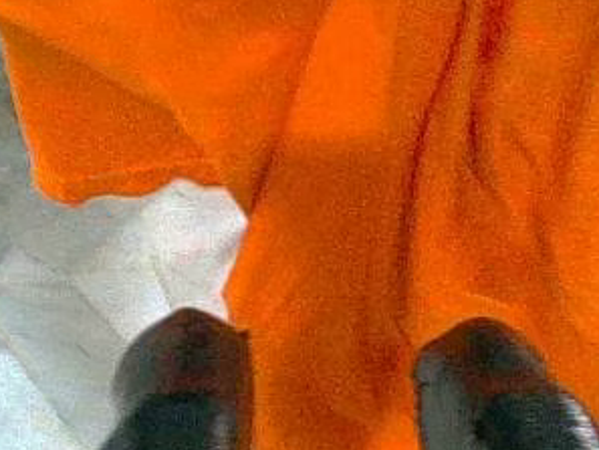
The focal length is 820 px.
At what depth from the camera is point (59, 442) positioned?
33.52 inches

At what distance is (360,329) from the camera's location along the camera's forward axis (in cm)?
19.8

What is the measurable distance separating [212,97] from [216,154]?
1.4 cm

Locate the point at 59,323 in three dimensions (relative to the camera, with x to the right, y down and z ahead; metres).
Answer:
(-0.284, 0.117, 0.947)

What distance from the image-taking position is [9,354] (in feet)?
2.96

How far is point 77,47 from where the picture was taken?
21.5 cm

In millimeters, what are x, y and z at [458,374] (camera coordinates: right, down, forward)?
(17, 16, 87)

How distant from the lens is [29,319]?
93.7 cm

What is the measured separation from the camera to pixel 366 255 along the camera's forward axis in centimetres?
19.8

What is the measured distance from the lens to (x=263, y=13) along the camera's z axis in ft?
0.69

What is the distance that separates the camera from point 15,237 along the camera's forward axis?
1006mm

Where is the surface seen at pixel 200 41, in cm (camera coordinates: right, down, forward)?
(-2.5, -4.5, 20.9)

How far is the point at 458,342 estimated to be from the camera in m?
0.10
